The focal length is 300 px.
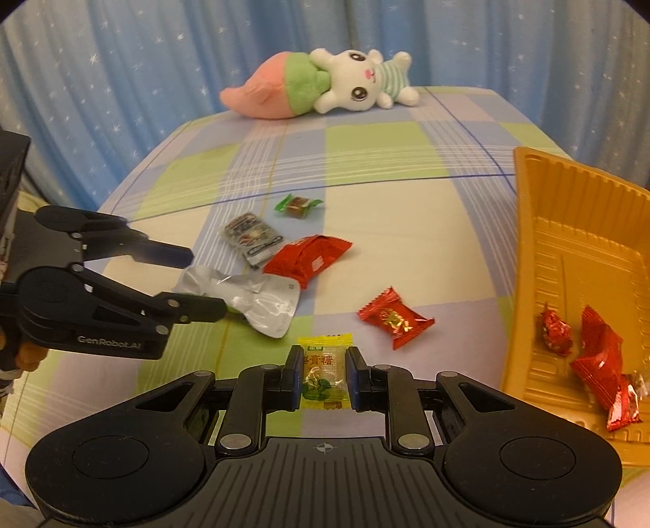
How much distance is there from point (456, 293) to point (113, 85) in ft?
3.301

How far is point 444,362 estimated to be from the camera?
191 millimetres

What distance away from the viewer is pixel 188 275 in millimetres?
256

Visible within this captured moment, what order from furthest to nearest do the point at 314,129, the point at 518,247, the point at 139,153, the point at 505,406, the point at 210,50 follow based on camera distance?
the point at 139,153 > the point at 210,50 > the point at 314,129 > the point at 518,247 > the point at 505,406

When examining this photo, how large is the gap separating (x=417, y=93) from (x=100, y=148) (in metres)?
1.026

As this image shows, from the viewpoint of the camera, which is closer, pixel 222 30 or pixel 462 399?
pixel 462 399

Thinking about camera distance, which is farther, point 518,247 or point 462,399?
point 518,247

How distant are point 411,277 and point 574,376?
15.6 centimetres

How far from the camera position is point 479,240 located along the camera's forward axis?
0.833ft

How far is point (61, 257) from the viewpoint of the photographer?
0.130 meters

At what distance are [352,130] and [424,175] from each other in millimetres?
170

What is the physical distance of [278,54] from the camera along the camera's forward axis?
45.0 cm

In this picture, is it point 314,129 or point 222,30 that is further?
point 222,30

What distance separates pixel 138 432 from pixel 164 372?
19.6 centimetres

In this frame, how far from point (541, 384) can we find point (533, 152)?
0.699 feet

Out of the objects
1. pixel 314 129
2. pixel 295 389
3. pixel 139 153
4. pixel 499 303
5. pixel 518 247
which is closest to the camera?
pixel 295 389

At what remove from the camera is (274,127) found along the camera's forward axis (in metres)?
0.498

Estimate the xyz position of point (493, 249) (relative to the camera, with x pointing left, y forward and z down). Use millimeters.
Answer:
(-154, 245, -29)

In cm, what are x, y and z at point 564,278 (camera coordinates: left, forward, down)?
(-21.1, 20.6, -0.2)

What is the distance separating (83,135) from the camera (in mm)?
732

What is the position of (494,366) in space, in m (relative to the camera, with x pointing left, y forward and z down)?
(-0.118, 0.180, 0.059)

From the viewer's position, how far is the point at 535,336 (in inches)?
7.19

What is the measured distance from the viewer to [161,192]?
16.80 inches
